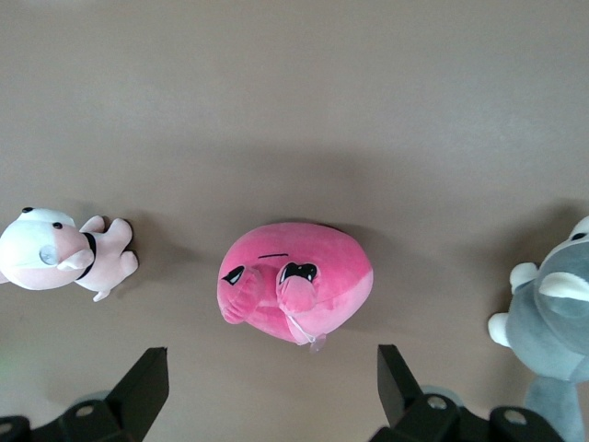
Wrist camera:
How far should the end effector advance along its axis to be level with the grey toy at x=552, y=322?
A. 0.15 metres
B. 0.25 metres

A. 0.15 metres

How far left or right should I steer the arm to line up with the grey toy at x=552, y=322?
A. right 0.25 metres
B. left 0.25 metres

A. right 0.25 metres

How far would my fingertips travel in a straight line to get to the pink toy at x=296, y=294?
A. 0.15 metres
B. 0.29 metres

A. 0.15 metres

